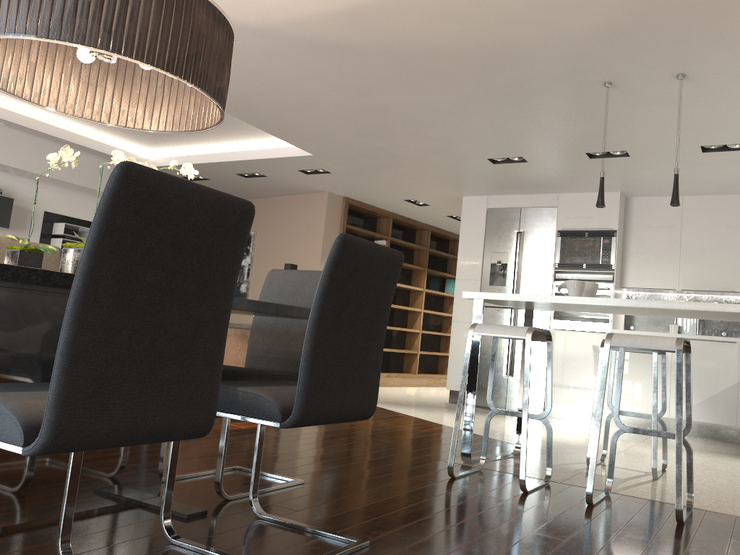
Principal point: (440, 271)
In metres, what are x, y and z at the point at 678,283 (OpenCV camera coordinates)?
(2.53, 0.13, 6.76)

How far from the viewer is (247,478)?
284 centimetres

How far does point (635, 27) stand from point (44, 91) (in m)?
2.87

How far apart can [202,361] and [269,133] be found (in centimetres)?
492

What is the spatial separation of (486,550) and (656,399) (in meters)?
2.00

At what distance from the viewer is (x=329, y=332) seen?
72.8 inches

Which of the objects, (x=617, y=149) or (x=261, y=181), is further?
(x=261, y=181)

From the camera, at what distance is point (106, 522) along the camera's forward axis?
6.77 feet

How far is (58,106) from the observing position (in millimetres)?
2378

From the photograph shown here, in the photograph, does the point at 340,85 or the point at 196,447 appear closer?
the point at 196,447

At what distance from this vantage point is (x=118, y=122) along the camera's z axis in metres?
2.51

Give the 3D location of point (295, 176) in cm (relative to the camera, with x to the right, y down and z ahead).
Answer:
(-173, -113, 760)

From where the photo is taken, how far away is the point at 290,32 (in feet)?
12.9

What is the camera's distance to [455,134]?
18.3ft

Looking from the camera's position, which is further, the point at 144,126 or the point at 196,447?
the point at 196,447

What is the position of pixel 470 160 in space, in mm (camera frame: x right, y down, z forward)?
(299, -1097, 6277)

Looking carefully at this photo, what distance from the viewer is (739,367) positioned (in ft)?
20.2

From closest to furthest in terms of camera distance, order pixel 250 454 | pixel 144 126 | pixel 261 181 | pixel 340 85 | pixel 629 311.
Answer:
pixel 144 126 → pixel 250 454 → pixel 629 311 → pixel 340 85 → pixel 261 181

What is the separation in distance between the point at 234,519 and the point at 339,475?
35.2 inches

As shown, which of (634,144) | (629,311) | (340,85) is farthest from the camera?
(634,144)

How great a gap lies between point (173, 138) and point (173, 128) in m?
5.08

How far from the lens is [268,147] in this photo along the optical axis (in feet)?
23.2

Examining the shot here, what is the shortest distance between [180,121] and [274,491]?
5.03 ft
